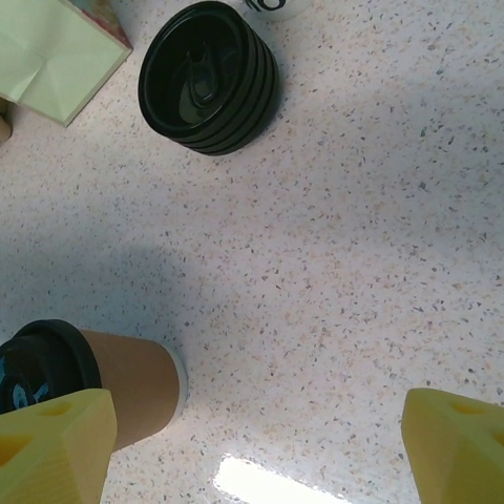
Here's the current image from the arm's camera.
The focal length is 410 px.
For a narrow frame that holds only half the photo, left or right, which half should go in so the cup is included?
left
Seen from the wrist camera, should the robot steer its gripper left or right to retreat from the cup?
right
